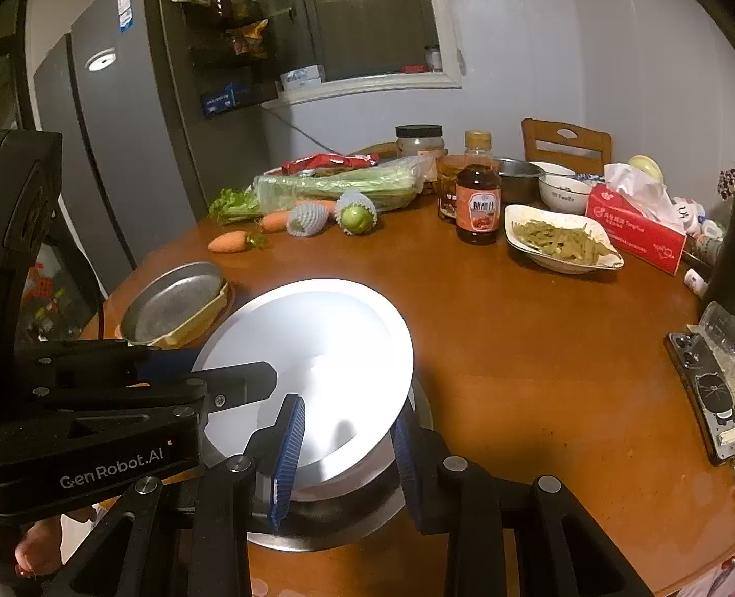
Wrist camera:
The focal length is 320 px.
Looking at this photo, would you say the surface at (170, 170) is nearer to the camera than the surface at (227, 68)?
Yes
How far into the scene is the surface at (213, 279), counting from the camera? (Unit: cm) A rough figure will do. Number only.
34
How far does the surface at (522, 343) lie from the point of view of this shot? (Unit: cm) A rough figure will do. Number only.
26
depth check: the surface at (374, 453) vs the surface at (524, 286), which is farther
surface at (524, 286)
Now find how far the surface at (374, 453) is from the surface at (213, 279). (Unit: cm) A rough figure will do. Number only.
30
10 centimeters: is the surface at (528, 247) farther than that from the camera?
Yes
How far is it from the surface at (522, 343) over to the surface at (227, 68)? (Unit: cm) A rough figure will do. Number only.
141
